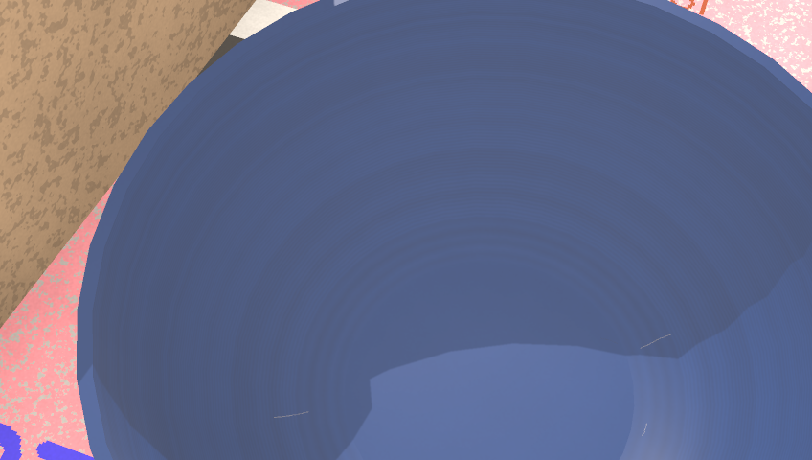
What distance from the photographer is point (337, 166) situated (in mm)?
287

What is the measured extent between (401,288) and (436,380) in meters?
0.025

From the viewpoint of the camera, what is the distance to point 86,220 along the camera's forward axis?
30.5 centimetres

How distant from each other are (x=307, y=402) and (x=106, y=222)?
6.4 cm

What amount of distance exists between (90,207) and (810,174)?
0.173 meters

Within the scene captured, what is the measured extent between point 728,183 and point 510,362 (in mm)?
64

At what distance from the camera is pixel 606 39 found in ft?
0.905

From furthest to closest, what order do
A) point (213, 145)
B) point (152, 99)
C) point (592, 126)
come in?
1. point (152, 99)
2. point (592, 126)
3. point (213, 145)

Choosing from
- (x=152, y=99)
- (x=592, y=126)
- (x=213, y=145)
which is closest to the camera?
(x=213, y=145)

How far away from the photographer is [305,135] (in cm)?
28.1

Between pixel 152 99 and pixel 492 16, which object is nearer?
pixel 492 16

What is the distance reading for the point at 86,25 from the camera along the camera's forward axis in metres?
0.268

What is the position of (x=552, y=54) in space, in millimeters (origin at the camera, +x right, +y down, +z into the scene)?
(34, -41, 282)

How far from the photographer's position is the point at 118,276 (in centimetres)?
24.2

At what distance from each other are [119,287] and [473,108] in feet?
0.318

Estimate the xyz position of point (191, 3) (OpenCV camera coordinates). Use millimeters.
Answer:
(-55, -57, 306)

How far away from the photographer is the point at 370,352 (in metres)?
0.282

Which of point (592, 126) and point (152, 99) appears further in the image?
point (152, 99)

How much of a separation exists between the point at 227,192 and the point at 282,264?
0.023 m

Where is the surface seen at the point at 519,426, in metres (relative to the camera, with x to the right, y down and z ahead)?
(0.026, 0.044, 0.272)

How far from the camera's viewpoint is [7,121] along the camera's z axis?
25.6 cm

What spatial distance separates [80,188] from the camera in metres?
0.296

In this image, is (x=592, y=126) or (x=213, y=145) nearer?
(x=213, y=145)
